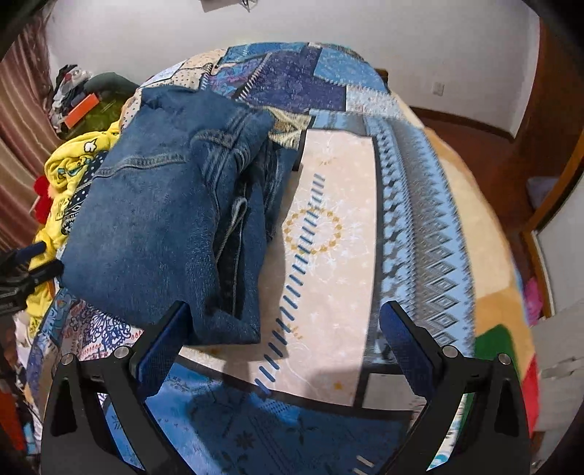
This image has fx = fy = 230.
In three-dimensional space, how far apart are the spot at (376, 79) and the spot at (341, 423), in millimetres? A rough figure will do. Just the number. 712
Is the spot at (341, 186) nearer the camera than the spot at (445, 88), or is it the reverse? spot at (341, 186)
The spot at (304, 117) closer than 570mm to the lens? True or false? True.
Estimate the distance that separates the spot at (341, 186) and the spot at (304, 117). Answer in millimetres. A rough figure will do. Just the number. 212
